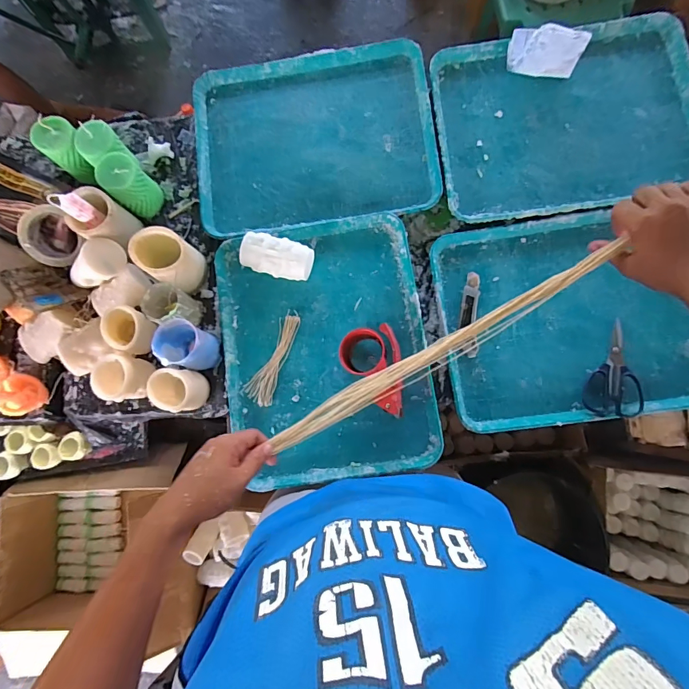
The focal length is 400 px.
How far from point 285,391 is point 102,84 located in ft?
5.916

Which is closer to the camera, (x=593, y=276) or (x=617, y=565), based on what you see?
(x=593, y=276)

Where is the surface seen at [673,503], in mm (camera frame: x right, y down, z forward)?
(917, 444, 1121)

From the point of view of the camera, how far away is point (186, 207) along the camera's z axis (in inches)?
30.18

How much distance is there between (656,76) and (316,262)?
683 millimetres

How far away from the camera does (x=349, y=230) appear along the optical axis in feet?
2.365

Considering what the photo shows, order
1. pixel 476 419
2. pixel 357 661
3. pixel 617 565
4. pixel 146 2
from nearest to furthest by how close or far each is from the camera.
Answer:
pixel 357 661, pixel 476 419, pixel 617 565, pixel 146 2

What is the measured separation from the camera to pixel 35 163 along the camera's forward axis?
80.6cm

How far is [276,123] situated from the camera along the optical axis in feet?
2.542

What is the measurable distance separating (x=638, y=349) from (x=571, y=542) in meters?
0.611

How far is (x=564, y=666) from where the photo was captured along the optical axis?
0.225 meters

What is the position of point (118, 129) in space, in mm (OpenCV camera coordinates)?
(-447, -426, 794)

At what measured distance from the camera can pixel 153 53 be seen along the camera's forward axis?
1.640 metres

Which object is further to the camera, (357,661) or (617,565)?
(617,565)

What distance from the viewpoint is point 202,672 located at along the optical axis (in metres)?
0.269

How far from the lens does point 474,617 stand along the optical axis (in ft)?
0.897

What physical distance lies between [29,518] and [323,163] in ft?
4.193

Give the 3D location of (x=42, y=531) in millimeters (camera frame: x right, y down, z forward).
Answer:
(-903, 561, 1202)

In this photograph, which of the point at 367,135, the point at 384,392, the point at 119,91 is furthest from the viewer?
the point at 119,91

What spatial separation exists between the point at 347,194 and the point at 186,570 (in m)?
1.011

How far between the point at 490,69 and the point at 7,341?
1020mm

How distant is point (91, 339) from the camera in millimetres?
689

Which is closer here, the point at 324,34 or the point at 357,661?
the point at 357,661
